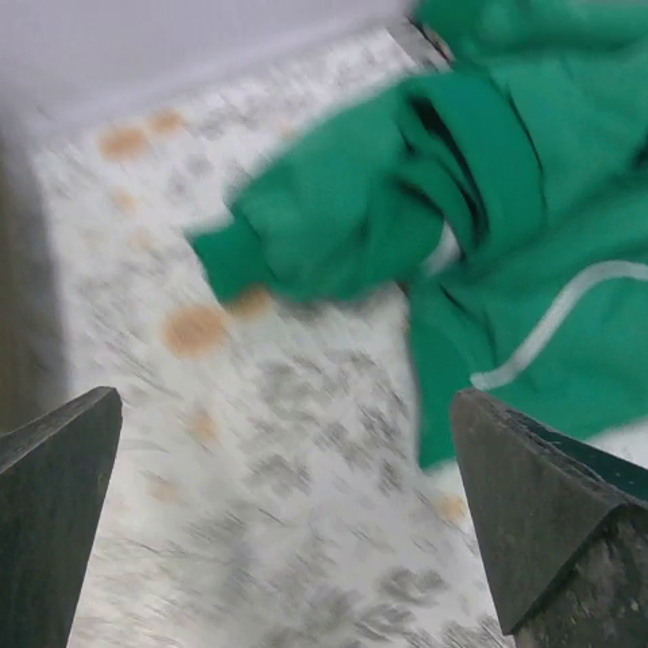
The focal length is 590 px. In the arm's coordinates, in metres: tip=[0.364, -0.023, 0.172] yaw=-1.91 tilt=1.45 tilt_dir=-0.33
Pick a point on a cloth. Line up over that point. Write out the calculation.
Cloth: at (566, 182)
Going straight down, the gripper lands at: (332, 551)
Gap right in the image ≈ 0.131 m
Gap up in the image ≈ 0.154 m
Image right, in the arm's axes = (cos(yaw), sin(yaw)) = (cos(-1.91), sin(-1.91)) = (-0.333, -0.943)
Image up, in the arm's axes = (-sin(yaw), cos(yaw)) = (0.943, -0.333)
Move = gap right * image right + gap up * image up = 0.131 * (-0.333, -0.943) + 0.154 * (0.943, -0.333) = (0.102, -0.175) m
Goal = tip + move = (0.364, -0.023) + (0.102, -0.175) = (0.466, -0.198) m
Distance to move = sqrt(0.102^2 + (-0.175)^2) = 0.203 m
Lined up before moving (within 0.02 m)? 0.203 >= 0.02, so no
